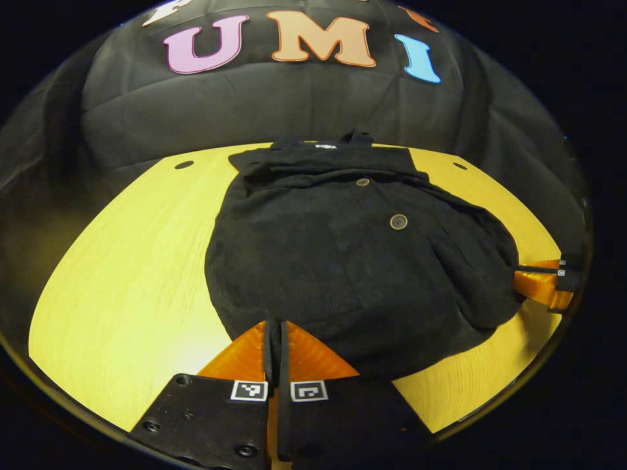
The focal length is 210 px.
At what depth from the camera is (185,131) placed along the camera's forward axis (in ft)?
1.587

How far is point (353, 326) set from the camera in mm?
143

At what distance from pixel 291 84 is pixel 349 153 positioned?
37.5 cm

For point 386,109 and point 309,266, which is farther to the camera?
point 386,109

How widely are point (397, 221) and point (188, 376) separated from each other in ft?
0.816

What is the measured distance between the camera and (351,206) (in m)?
0.261

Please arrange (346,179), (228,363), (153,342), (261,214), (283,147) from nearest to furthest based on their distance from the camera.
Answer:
(228,363) < (153,342) < (261,214) < (346,179) < (283,147)

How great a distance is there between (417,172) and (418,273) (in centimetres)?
24.4

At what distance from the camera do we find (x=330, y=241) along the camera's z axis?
0.217 meters

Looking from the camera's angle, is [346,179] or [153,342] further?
[346,179]

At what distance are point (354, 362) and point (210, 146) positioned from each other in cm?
69.2

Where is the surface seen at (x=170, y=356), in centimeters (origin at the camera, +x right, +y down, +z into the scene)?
(-10.8, 11.2, 10.8)

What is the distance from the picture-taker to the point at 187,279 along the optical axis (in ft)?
0.560

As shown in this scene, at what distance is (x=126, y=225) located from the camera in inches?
8.77

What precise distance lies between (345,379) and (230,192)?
0.277 metres

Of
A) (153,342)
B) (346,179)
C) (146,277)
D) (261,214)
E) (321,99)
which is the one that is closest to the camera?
(153,342)

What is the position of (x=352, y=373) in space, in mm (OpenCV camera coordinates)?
(23, 76, 79)

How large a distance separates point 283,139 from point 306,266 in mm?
393

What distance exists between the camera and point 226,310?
0.487 ft

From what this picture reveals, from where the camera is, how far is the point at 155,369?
0.307ft

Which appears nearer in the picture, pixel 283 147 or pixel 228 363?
pixel 228 363

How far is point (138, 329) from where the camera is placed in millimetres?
117

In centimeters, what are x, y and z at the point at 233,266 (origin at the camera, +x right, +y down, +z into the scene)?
(-7.6, 3.4, 18.5)
